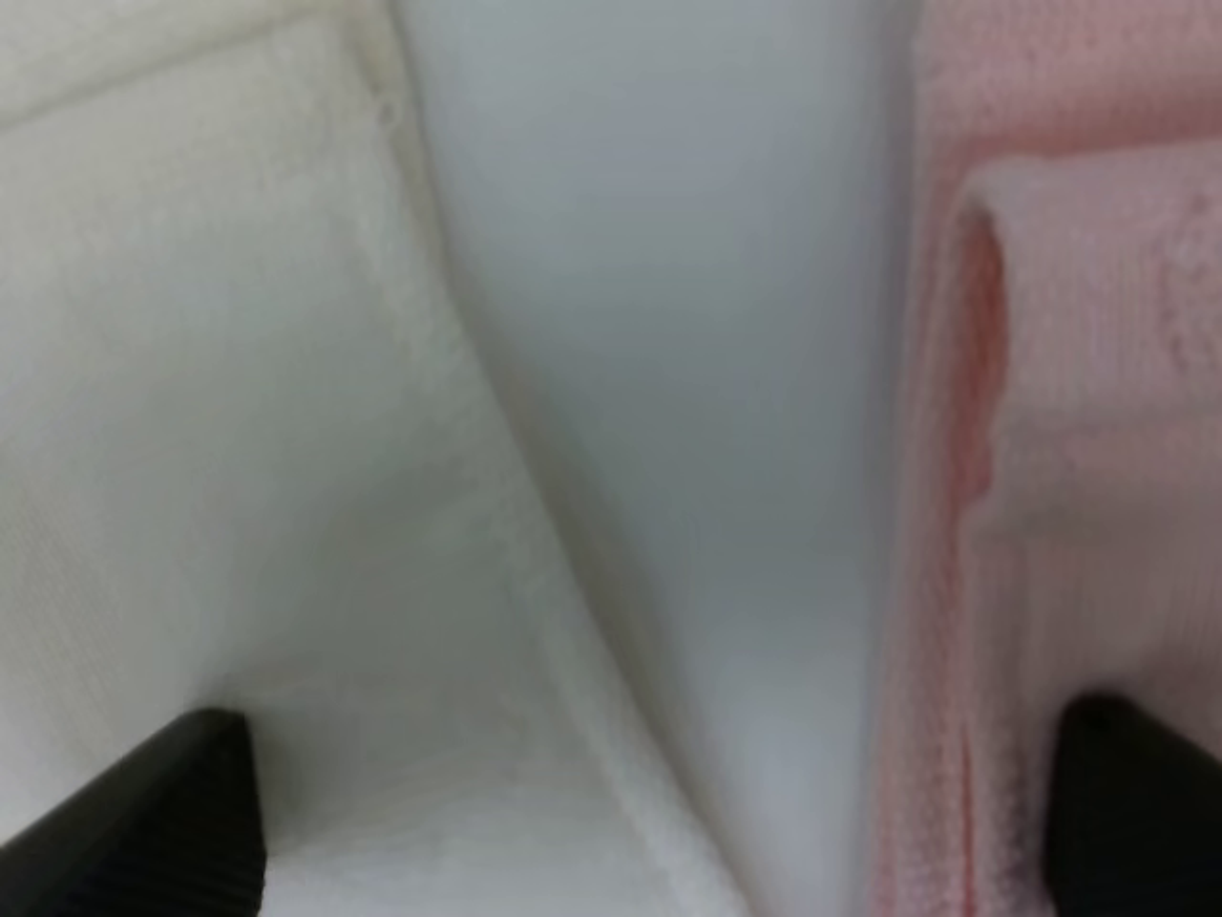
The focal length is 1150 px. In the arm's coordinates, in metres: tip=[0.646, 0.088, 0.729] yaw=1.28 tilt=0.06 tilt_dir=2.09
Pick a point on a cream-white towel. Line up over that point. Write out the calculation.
Cream-white towel: pixel (231, 440)
Spot straight below the gripper: (653, 749)
Gap right in the image: about -0.042 m
Gap up in the image: about 0.035 m
Image right, in the arm's axes = (cos(yaw), sin(yaw)) = (cos(1.28), sin(1.28)) = (0.287, 0.958)
Image up, in the arm's axes = (-sin(yaw), cos(yaw)) = (-0.958, 0.287)
Move = gap right * image right + gap up * image up = -0.042 * (0.287, 0.958) + 0.035 * (-0.958, 0.287) = (-0.046, -0.030) m
Target = tip + move = (0.646, 0.088) + (-0.046, -0.030) = (0.600, 0.058) m
Length of the move = sqrt((-0.046)^2 + (-0.030)^2) = 0.055 m
Lined up already (within 0.02 m)? 0.055 >= 0.02, so no
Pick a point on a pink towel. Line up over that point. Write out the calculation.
Pink towel: pixel (1070, 480)
Spot straight below the gripper: (653, 749)
Gap right in the image: about 0.036 m
Gap up in the image: about 0.034 m
Image right, in the arm's axes = (cos(yaw), sin(yaw)) = (cos(1.28), sin(1.28)) = (0.287, 0.958)
Image up, in the arm's axes = (-sin(yaw), cos(yaw)) = (-0.958, 0.287)
Move = gap right * image right + gap up * image up = 0.036 * (0.287, 0.958) + 0.034 * (-0.958, 0.287) = (-0.022, 0.044) m
Target = tip + move = (0.646, 0.088) + (-0.022, 0.044) = (0.624, 0.132) m
Length of the move = sqrt((-0.022)^2 + 0.044^2) = 0.049 m
Lined up already (within 0.02 m)? 0.049 >= 0.02, so no
